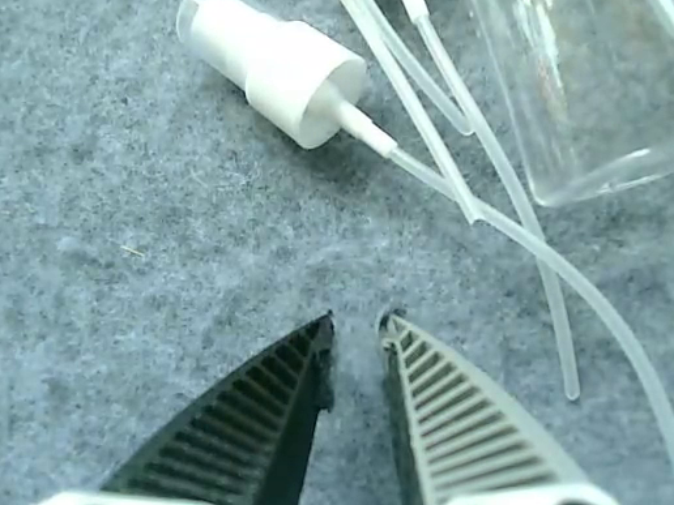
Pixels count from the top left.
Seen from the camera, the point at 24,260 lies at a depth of 0.16 m.
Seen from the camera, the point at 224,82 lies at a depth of 0.15 m.
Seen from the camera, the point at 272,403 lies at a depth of 0.10 m.
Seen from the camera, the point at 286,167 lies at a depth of 0.14 m.
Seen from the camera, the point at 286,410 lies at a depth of 0.10 m.
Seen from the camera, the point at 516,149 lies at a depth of 0.13 m.
